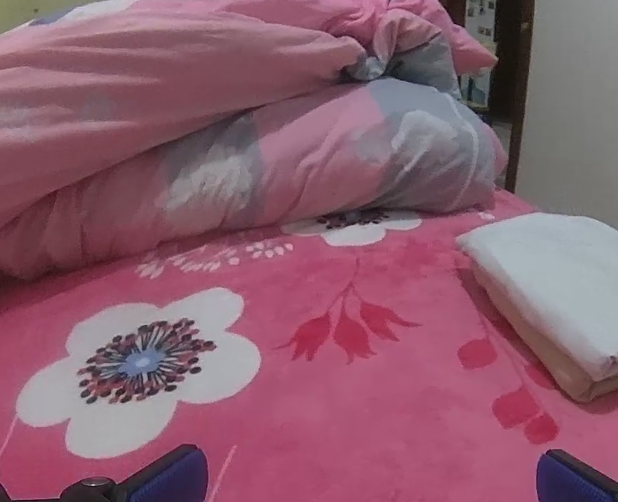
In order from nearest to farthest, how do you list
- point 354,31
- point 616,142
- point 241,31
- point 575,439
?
point 575,439 < point 241,31 < point 354,31 < point 616,142

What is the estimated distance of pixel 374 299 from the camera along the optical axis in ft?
1.888

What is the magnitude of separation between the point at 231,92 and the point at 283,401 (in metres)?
0.425

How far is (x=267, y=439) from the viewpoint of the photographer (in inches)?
15.02

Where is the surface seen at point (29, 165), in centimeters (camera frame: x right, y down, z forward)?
(-32.4, -10.9, 53.2)

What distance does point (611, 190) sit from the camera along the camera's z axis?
149.0cm

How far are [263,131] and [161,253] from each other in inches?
8.53

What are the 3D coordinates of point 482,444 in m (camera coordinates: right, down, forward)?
(0.134, 0.148, 0.363)

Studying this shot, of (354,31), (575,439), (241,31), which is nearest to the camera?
(575,439)

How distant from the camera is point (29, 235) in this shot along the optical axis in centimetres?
59.5

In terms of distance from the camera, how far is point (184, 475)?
0.407ft

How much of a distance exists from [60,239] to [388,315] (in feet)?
1.393

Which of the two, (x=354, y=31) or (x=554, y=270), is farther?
(x=354, y=31)

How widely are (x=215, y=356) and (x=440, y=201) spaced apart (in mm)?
483

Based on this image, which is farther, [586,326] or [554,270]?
[554,270]

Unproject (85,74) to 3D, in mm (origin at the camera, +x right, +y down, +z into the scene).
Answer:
(-259, -210, 532)

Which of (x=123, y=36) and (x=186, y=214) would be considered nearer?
(x=123, y=36)

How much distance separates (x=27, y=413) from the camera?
0.407m

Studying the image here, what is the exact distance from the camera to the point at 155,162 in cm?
65.0

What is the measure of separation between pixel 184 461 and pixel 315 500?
23.3 cm

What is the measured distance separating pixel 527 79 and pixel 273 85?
1532mm

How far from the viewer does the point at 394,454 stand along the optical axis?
0.361m

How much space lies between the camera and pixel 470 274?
634mm
